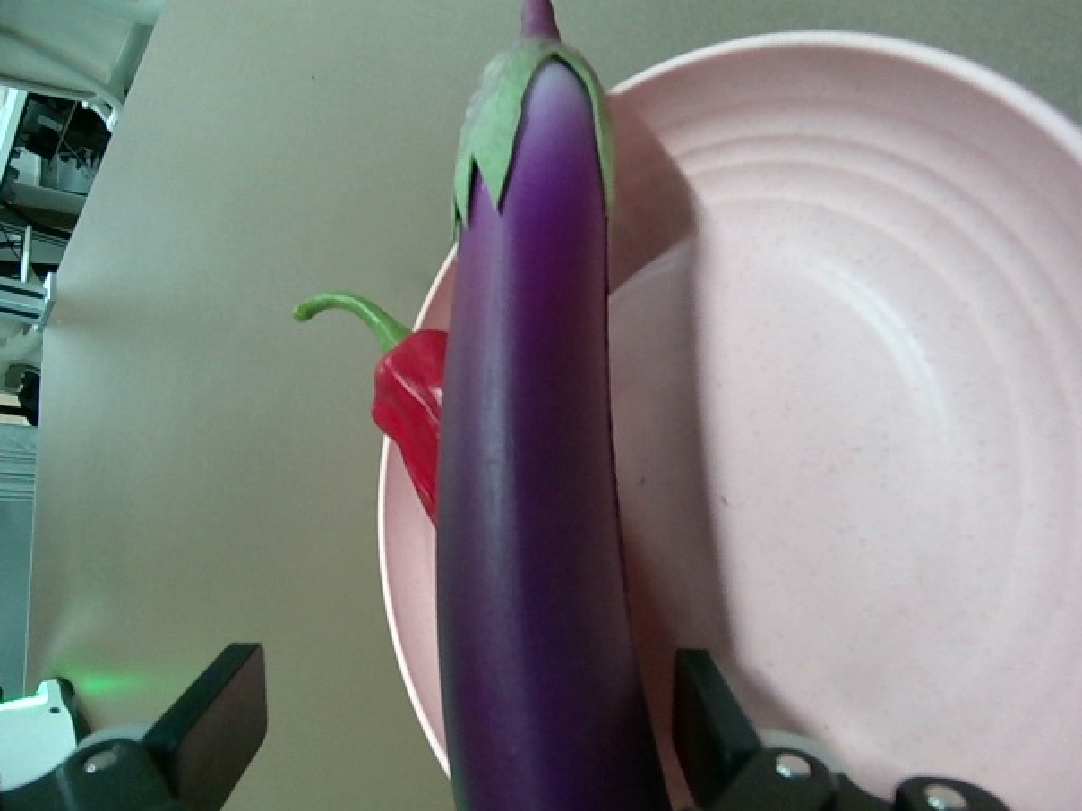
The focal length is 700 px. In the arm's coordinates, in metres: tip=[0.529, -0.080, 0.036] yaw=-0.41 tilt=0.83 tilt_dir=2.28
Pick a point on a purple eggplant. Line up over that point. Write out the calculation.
Purple eggplant: at (554, 767)
Where the gripper would land: (577, 673)
Gap right in the image ≈ 0.044 m (measured parallel to the ground, though from here the point appears left of the landing spot)
Gap up in the image ≈ -0.007 m
Image right, in the arm's axes = (cos(yaw), sin(yaw)) = (cos(-0.41), sin(-0.41)) = (0.917, -0.399)
Image up, in the arm's axes = (-sin(yaw), cos(yaw)) = (0.399, 0.917)
Move = gap right × image right + gap up × image up = 0.044 × (0.917, -0.399) + (-0.007) × (0.399, 0.917) = (0.038, -0.024) m
Target = tip + move = (0.529, -0.080) + (0.038, -0.024) = (0.567, -0.104) m
Distance to move = √(0.038² + (-0.024)²) = 0.045 m
Lined up already (within 0.02 m)? 0.045 ≥ 0.02, so no
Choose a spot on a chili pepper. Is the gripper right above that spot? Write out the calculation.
Chili pepper: at (411, 366)
Where the gripper would land: (577, 673)
Gap right in the image ≈ -0.022 m
Gap up in the image ≈ 0.085 m
Image right, in the arm's axes = (cos(yaw), sin(yaw)) = (cos(-0.41), sin(-0.41)) = (0.917, -0.399)
Image up, in the arm's axes = (-sin(yaw), cos(yaw)) = (0.399, 0.917)
Move = gap right × image right + gap up × image up = -0.022 × (0.917, -0.399) + 0.085 × (0.399, 0.917) = (0.014, 0.087) m
Target = tip + move = (0.529, -0.080) + (0.014, 0.087) = (0.543, 0.007) m
Distance to move = √(0.014² + 0.087²) = 0.088 m
Lined up (within 0.02 m)? 0.088 ≥ 0.02, so no
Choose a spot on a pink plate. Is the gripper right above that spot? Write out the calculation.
Pink plate: at (850, 221)
Where the gripper would land: (577, 673)
Gap right in the image ≈ 0.087 m
Gap up in the image ≈ 0.100 m
Image right, in the arm's axes = (cos(yaw), sin(yaw)) = (cos(-0.41), sin(-0.41)) = (0.917, -0.399)
Image up, in the arm's axes = (-sin(yaw), cos(yaw)) = (0.399, 0.917)
Move = gap right × image right + gap up × image up = 0.087 × (0.917, -0.399) + 0.100 × (0.399, 0.917) = (0.120, 0.057) m
Target = tip + move = (0.529, -0.080) + (0.120, 0.057) = (0.649, -0.023) m
Distance to move = √(0.120² + 0.057²) = 0.133 m
Lined up (within 0.02 m)? 0.133 ≥ 0.02, so no
